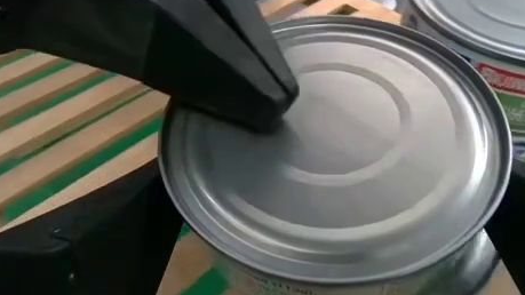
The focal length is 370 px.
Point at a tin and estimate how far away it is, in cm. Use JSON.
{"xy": [340, 207], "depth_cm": 7.8}
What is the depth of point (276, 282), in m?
0.074
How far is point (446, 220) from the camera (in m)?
0.076
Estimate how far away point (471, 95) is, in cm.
9.6
